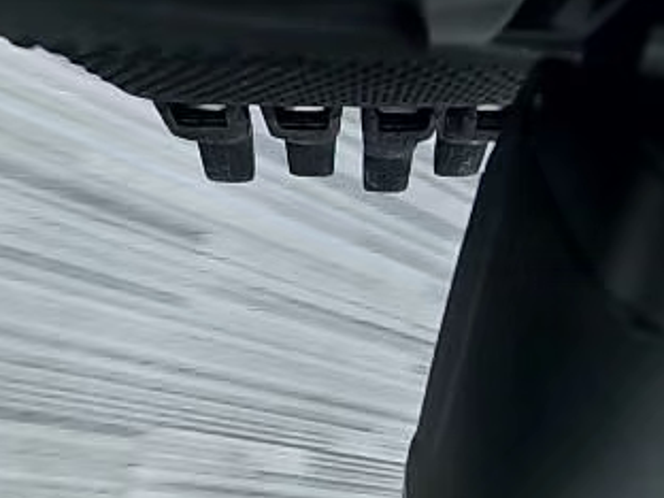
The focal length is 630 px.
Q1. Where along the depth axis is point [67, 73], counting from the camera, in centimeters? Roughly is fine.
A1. approx. 60 cm

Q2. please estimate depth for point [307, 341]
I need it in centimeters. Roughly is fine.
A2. approx. 72 cm

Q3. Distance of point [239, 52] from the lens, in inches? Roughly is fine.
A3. approx. 2 in

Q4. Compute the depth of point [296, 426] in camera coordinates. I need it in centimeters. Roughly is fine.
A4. approx. 70 cm

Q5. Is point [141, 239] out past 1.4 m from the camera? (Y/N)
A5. N

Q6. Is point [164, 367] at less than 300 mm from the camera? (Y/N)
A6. N

